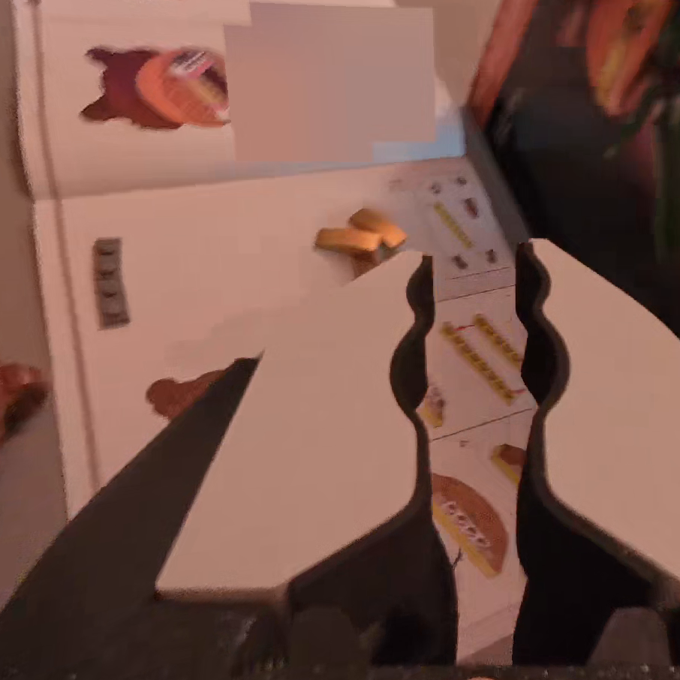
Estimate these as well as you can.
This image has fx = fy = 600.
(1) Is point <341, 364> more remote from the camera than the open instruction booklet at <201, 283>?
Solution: No.
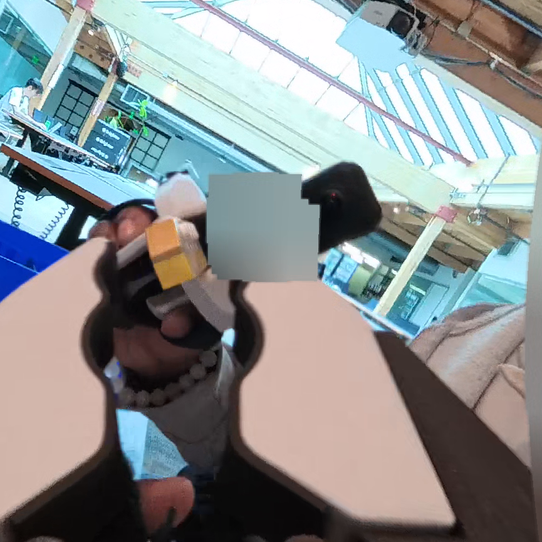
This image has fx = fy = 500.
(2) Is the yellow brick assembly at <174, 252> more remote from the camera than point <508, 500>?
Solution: Yes.
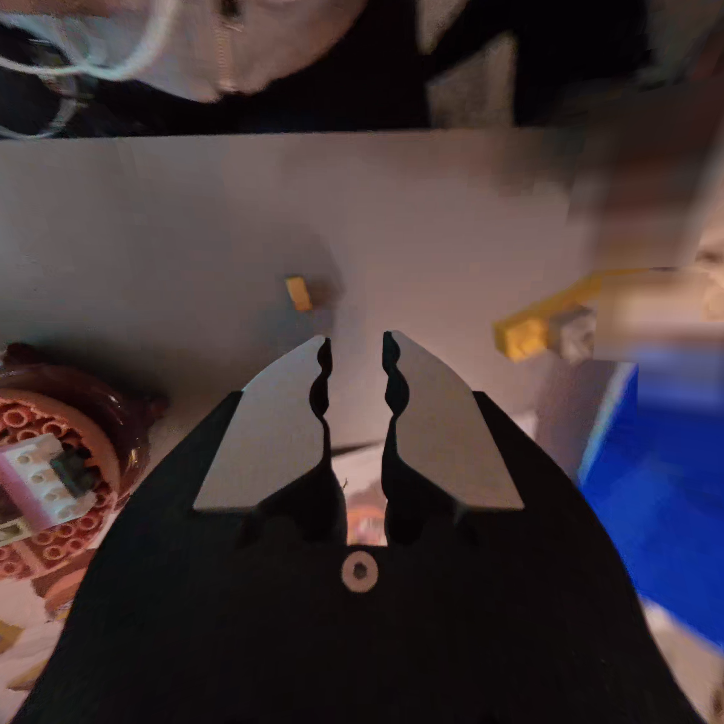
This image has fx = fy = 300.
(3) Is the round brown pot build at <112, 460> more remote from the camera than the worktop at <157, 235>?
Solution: No.
